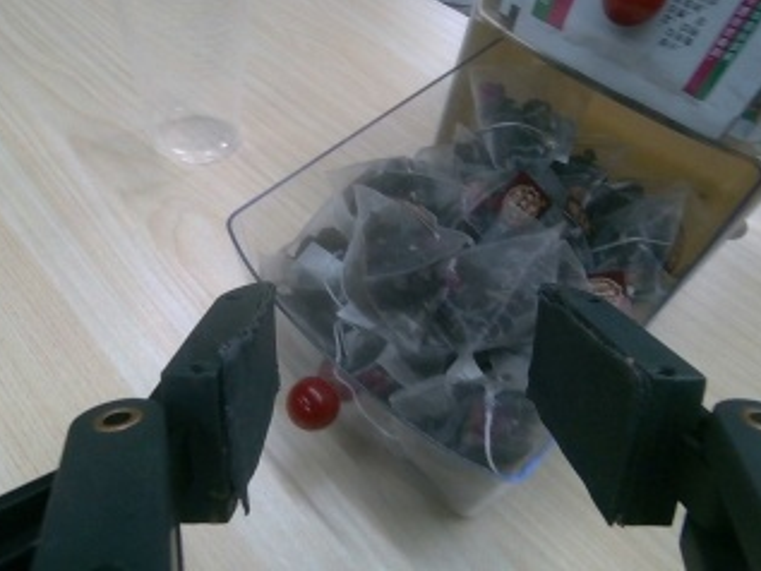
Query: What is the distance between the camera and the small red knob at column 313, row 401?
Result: 165 millimeters or so.
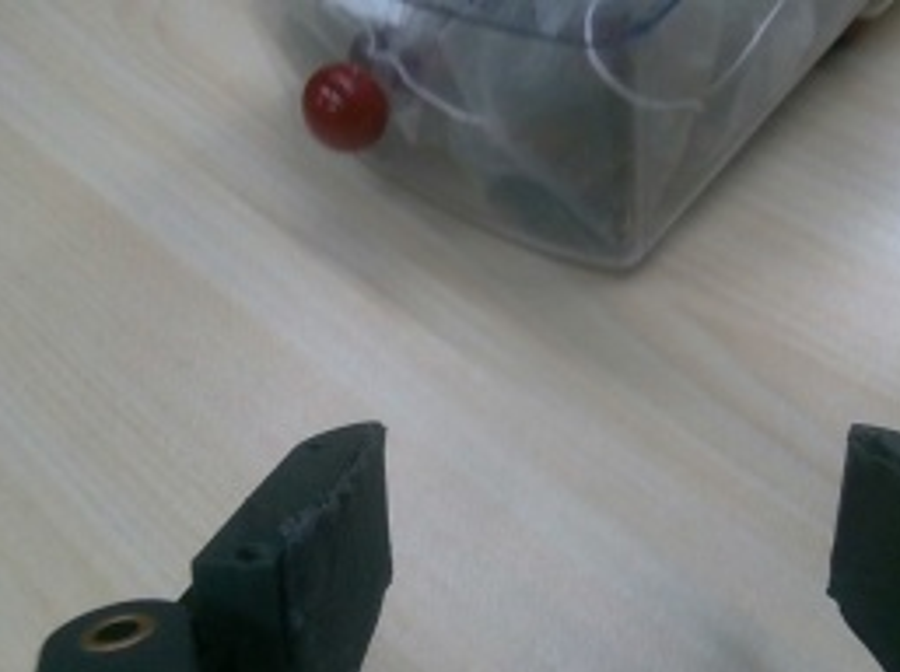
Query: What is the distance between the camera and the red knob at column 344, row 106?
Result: 151 millimeters or so.
